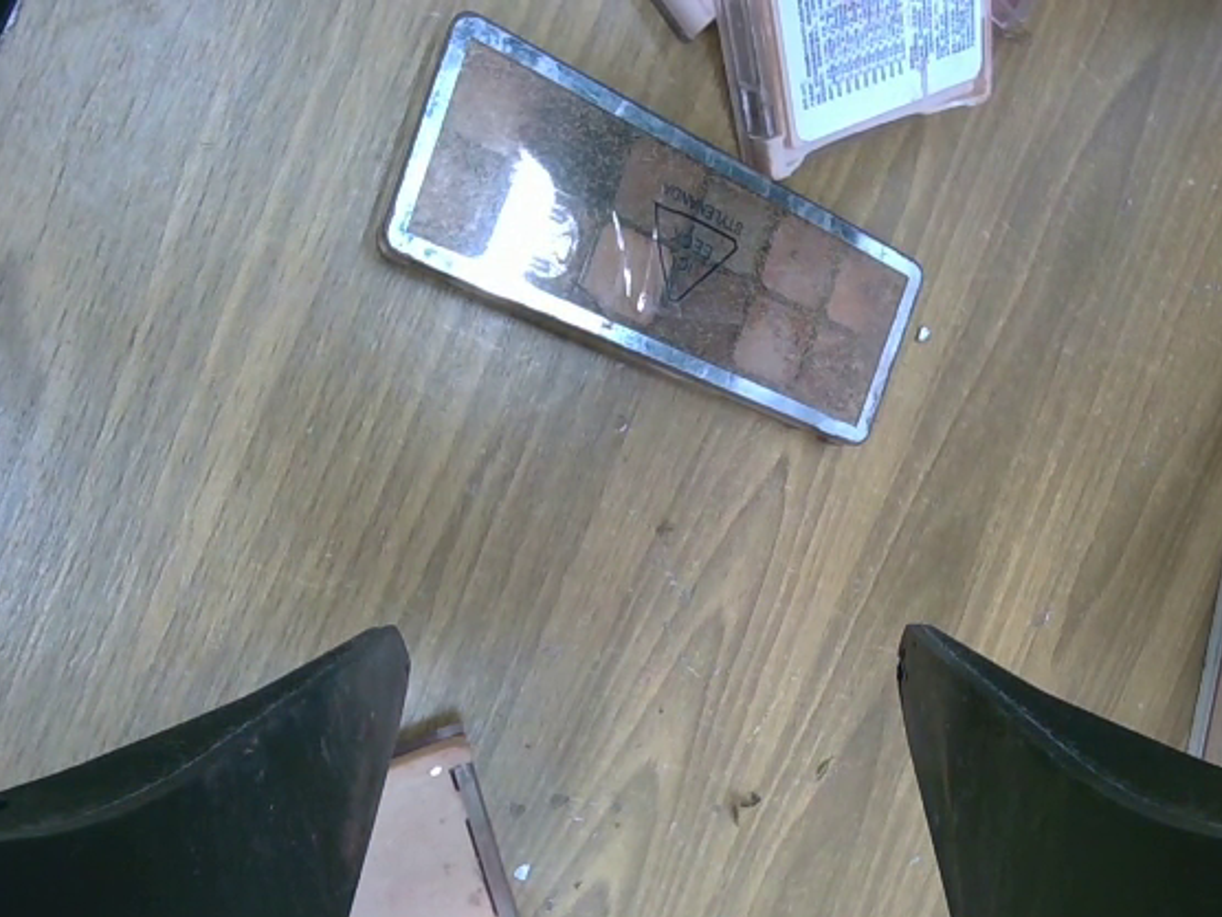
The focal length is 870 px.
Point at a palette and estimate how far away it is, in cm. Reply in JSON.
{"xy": [552, 196], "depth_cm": 18.8}
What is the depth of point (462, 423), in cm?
19.7
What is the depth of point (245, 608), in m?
0.185
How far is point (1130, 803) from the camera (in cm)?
7.3
